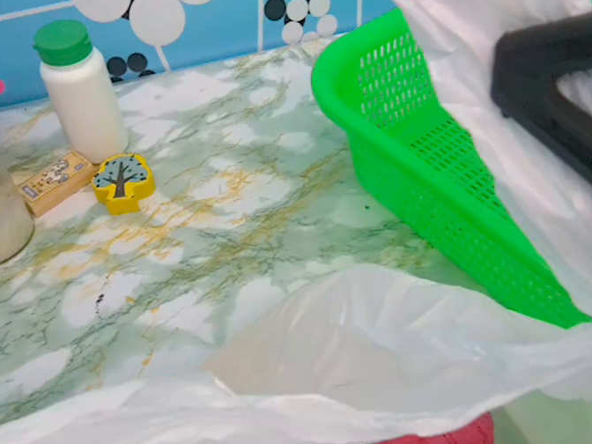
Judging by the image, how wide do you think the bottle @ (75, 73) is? 2.0 inches.
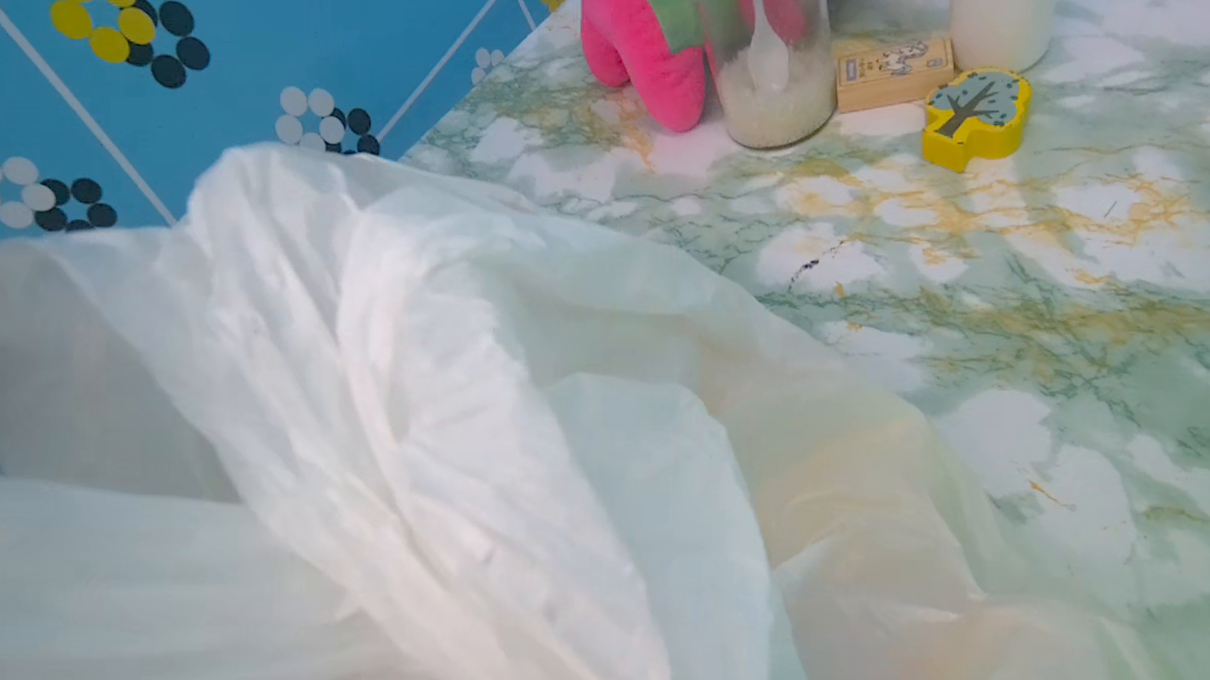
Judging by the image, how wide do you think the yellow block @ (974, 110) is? 1.8 inches.
